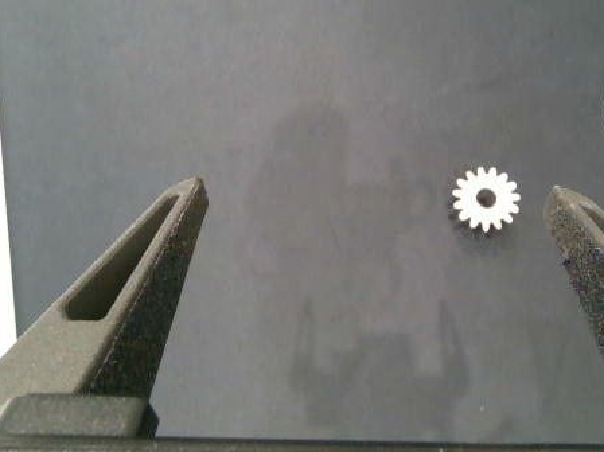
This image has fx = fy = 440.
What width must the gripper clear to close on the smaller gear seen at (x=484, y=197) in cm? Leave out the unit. 4.6
